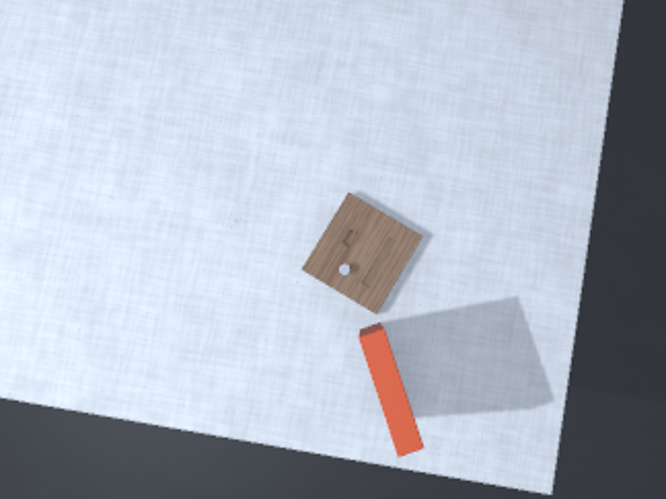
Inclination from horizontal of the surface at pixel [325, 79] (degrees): 0
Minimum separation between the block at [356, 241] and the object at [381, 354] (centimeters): 1
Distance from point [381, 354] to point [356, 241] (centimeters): 22
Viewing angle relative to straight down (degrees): 5
